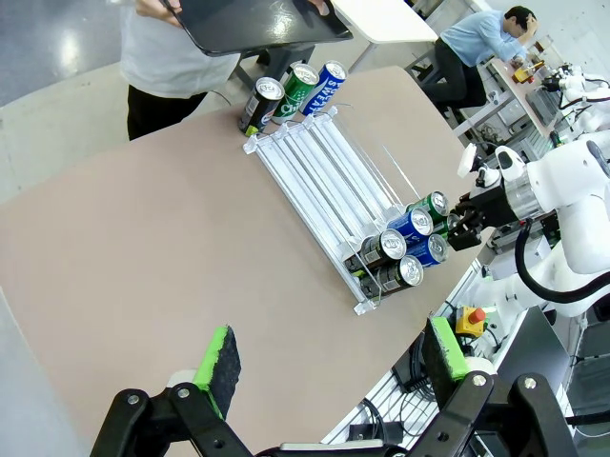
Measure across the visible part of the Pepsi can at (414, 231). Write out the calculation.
Actual size: about 5.4 cm
Endpoints: (404, 214), (421, 241)
Size in the image = sqrt((421 - 404)^2 + (241 - 214)^2) = 32 px
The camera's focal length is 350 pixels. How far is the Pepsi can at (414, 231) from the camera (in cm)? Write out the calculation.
Distance = focal length * actual size / size in the image = 350 * 5.4 / 32 = 59.1 cm
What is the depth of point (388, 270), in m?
0.552
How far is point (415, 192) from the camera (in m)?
0.805
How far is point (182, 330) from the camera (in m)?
0.469
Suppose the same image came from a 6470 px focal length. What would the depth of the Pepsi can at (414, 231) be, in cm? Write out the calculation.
Distance = focal length * actual size / size in the image = 6470 * 5.4 / 32 = 1091.8 cm
